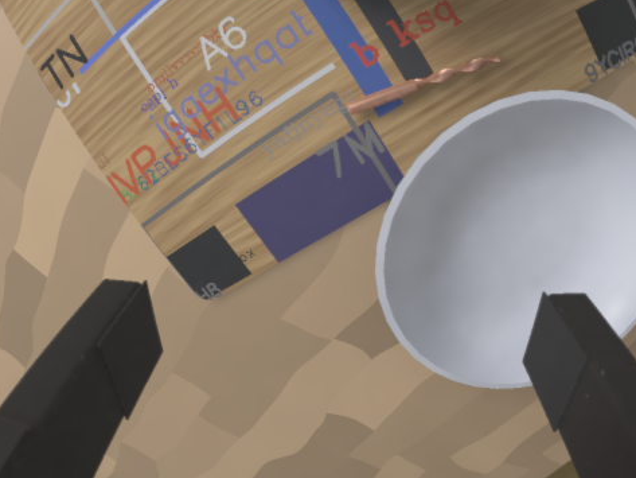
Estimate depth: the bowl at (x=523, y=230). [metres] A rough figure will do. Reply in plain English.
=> The camera sees the bowl at (x=523, y=230) at a depth of 0.17 metres.
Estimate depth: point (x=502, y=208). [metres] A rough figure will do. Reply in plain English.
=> The camera sees point (x=502, y=208) at a depth of 0.17 metres.
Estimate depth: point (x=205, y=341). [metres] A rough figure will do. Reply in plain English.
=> The camera sees point (x=205, y=341) at a depth of 0.22 metres.
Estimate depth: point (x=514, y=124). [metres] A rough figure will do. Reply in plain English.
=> The camera sees point (x=514, y=124) at a depth of 0.14 metres.
